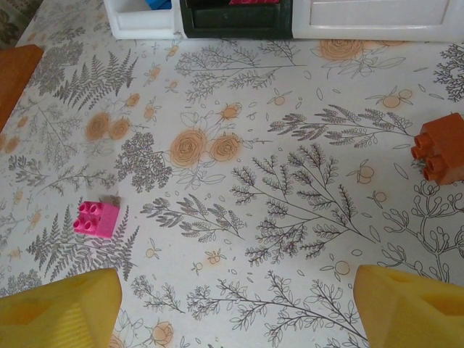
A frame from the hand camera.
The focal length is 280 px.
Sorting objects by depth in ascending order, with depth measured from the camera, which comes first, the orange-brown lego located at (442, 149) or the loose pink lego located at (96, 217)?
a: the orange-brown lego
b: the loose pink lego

a

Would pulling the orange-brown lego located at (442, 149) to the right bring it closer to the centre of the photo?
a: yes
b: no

b

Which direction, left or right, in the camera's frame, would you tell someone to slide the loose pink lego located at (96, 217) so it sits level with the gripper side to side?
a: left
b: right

b

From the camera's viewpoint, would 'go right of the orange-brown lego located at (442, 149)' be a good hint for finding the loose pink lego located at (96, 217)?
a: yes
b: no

b

